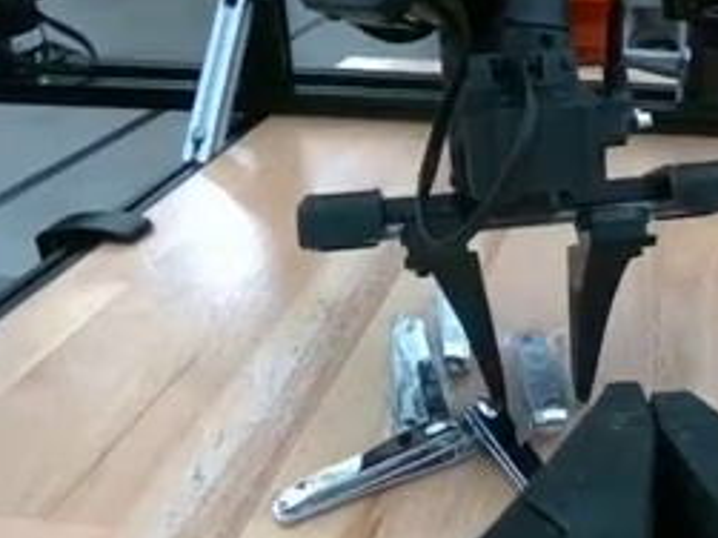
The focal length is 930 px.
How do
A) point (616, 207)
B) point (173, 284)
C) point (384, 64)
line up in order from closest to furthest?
point (616, 207)
point (173, 284)
point (384, 64)

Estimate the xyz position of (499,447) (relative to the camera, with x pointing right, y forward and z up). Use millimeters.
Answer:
(55, 357, -70)

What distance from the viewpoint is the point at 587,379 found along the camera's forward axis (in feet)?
1.273

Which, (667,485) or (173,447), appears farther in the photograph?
(173,447)

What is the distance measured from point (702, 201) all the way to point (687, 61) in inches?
12.97

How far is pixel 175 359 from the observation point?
0.456 m

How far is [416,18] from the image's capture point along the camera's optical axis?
340mm

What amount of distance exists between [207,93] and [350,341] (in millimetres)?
314

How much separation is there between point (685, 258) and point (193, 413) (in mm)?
272

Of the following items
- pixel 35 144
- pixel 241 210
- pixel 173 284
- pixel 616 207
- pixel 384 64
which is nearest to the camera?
pixel 616 207

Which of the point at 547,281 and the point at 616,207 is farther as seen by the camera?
the point at 547,281

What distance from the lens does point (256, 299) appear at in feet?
1.643

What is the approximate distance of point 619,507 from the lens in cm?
7.0

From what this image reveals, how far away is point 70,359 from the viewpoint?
462 mm

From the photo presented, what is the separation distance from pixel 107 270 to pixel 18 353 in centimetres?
8.6

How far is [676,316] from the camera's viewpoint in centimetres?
44.4

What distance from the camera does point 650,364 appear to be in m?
0.408

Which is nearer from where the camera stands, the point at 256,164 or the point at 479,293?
the point at 479,293

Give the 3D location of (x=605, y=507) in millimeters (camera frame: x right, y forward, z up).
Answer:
(19, 70, -19)

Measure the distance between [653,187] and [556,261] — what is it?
141 mm

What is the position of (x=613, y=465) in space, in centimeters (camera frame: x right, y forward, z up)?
(2.2, 7.8, -1.7)

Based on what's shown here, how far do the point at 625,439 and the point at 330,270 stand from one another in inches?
17.37

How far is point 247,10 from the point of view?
0.722 metres
